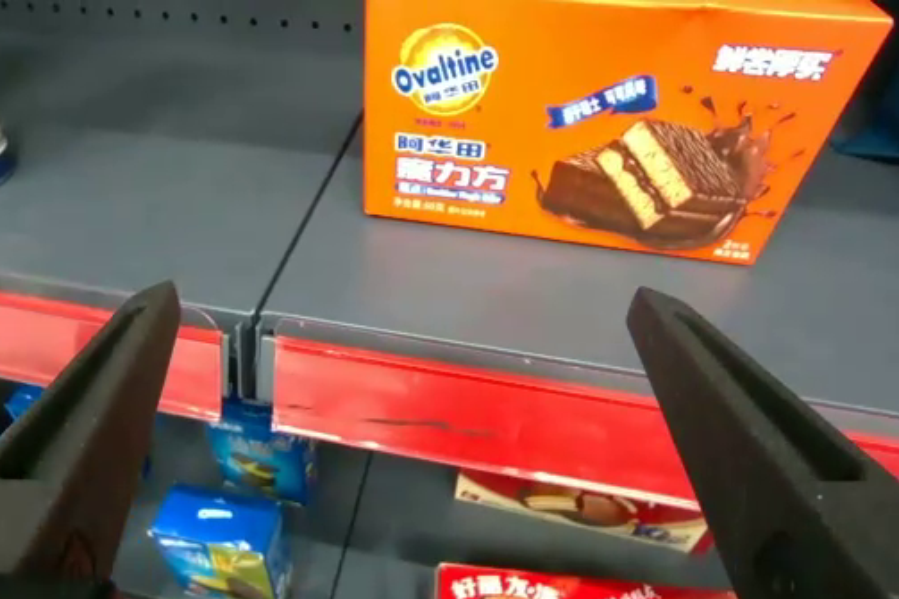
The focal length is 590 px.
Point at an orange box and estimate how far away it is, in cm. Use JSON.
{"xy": [619, 117], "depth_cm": 22.4}
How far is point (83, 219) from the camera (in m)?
0.289
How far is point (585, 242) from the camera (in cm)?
26.1
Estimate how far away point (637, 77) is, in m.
0.214
